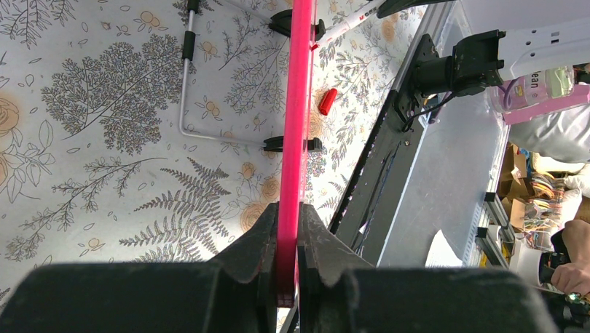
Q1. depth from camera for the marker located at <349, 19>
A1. Looks like 0.251 m.

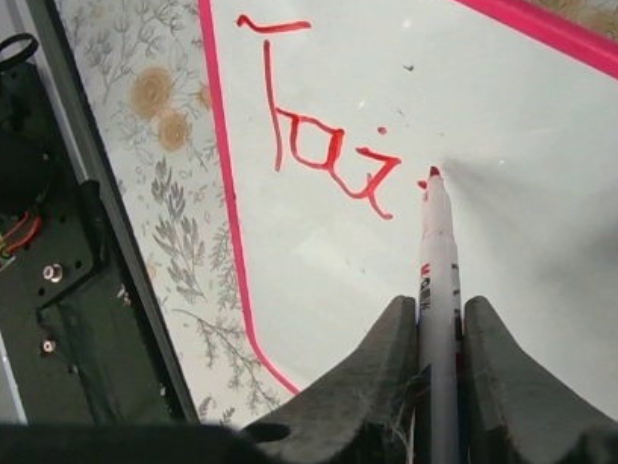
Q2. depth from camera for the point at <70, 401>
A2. Looks like 0.516 m.

